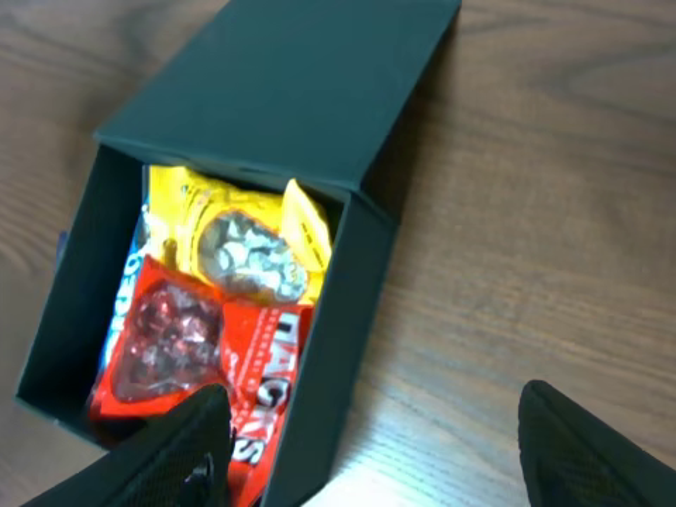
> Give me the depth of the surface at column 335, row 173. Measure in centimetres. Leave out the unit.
24.6
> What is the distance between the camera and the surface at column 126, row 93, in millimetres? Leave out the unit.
434
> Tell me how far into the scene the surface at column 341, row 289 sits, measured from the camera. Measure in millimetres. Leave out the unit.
251
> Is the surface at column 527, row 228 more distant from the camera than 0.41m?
No
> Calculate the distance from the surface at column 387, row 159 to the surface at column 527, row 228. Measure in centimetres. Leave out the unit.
10.6
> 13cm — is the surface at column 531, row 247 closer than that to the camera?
No
